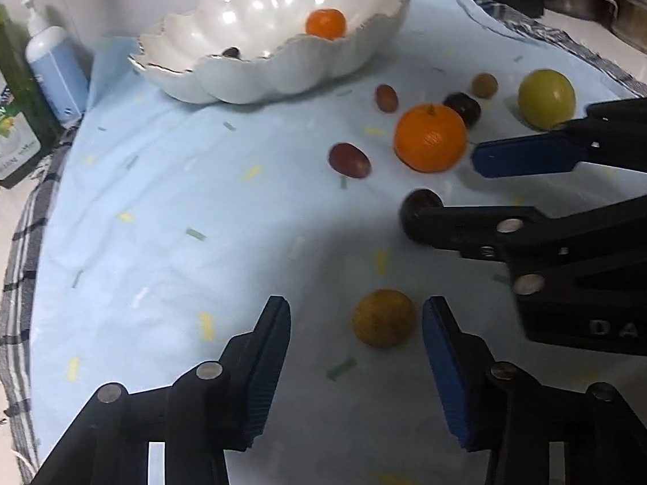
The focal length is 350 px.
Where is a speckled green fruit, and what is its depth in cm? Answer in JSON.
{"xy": [546, 93], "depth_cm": 22.2}
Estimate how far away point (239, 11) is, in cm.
38.8
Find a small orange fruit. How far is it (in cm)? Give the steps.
Position in the image: (431, 134)
Endpoints: (394, 138), (466, 138)
Span in the image = 466 − 394 = 72 px
Actual span ≈ 4.6 cm
Depth = focal length × actual span / span in the image = 350 × 4.6 / 72 = 22.4 cm
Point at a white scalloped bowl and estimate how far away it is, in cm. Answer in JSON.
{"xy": [281, 62], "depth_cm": 22.6}
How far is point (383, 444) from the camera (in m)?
0.120
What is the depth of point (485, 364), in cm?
7.7
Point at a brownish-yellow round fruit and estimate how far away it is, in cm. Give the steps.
Position in the image: (383, 320)
Endpoints: (371, 346), (398, 291)
Span in the image = √((398 − 371)² + (346 − 291)²) = 61 px
Actual span ≈ 2.6 cm
Depth = focal length × actual span / span in the image = 350 × 2.6 / 61 = 14.9 cm
